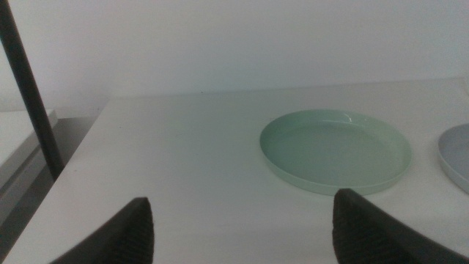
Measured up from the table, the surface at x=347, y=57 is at 2.1 inches.
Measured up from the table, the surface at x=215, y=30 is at 4.6 inches.
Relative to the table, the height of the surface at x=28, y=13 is 6.4 inches.
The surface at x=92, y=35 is 4.7 inches above the table.
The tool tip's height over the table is 6.2 inches.
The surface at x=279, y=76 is 1.1 inches above the table.
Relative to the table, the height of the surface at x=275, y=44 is 3.4 inches.
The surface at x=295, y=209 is 0.0 inches above the table.
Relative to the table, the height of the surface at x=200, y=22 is 5.1 inches.
